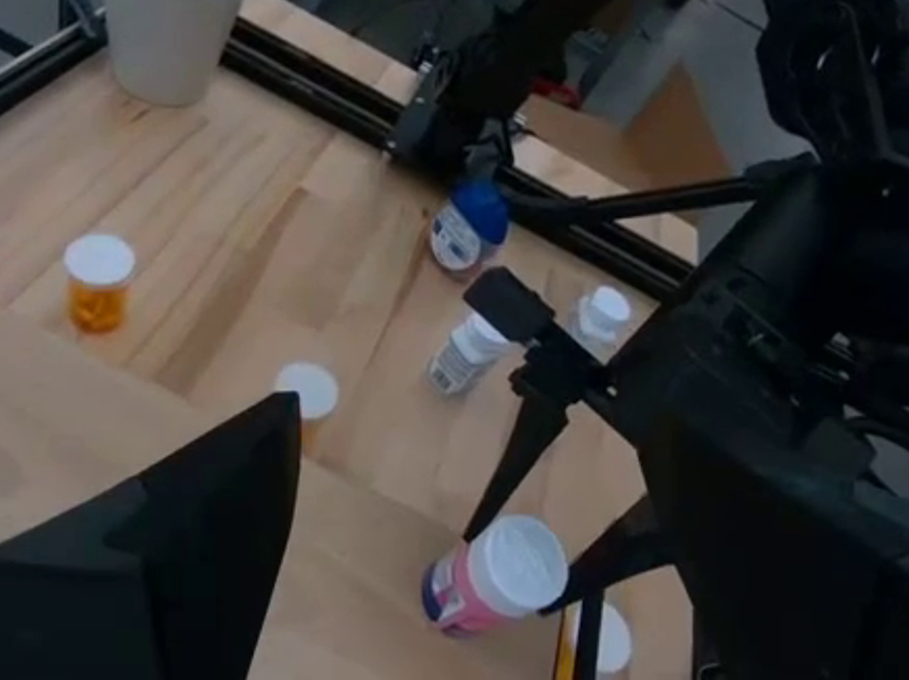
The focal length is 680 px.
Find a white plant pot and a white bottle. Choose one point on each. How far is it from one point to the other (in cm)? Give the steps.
White plant pot: pixel (169, 21), depth ≈ 59.9 cm
White bottle: pixel (473, 348), depth ≈ 55.3 cm
Difference in the image plane ≈ 39.4 cm
Depth difference = 59.9 - 55.3 = 4.6 cm
Distance = √(difference in the image plane² + depth difference²) = √(39.4² + 4.6²) = 39.7 cm
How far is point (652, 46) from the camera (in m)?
3.125
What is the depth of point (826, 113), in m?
0.245
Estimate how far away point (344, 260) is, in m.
0.650
